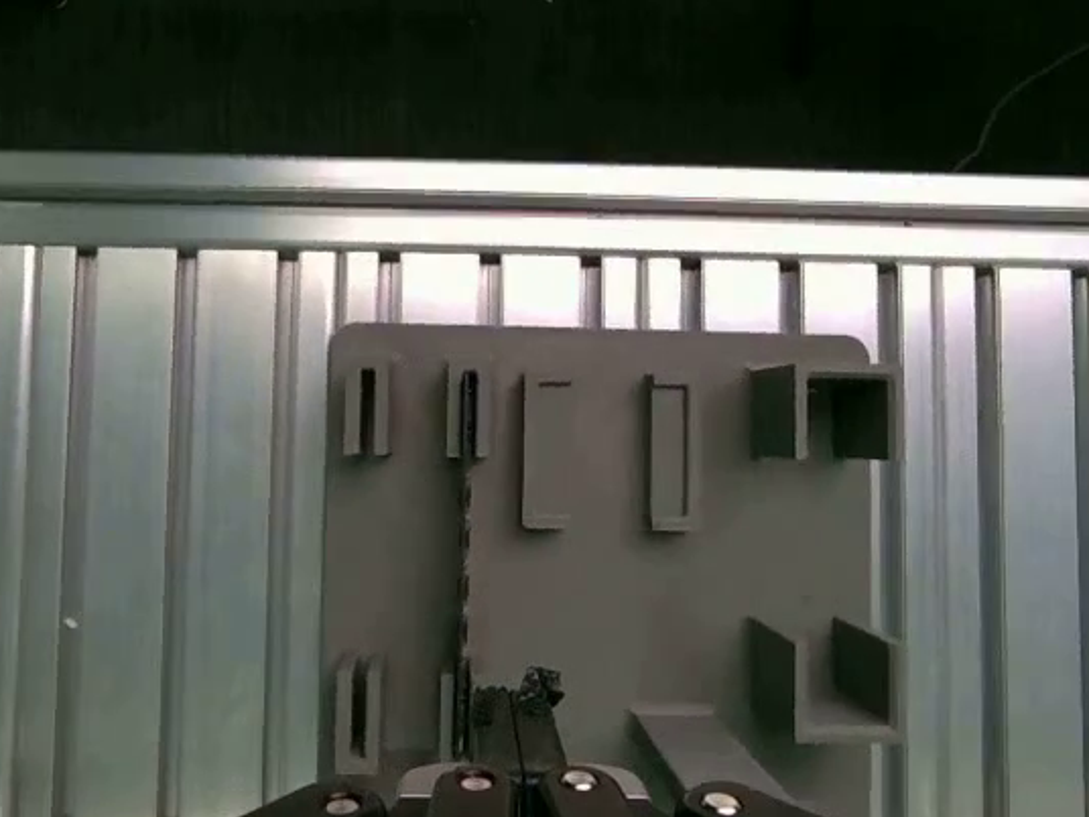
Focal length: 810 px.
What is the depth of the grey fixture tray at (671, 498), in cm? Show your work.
Real size ≈ 20.7 cm
Opposite edges: (326, 566), (871, 581)
Size in the image = √((871 − 326)² + (581 − 566)²) = 545 px
Distance from the camera = focal length × real size ÷ size in the image = 810 × 20.7 ÷ 545 = 30.8 cm
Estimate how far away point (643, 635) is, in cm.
30.3
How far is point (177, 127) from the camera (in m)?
1.129
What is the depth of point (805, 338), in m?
0.312
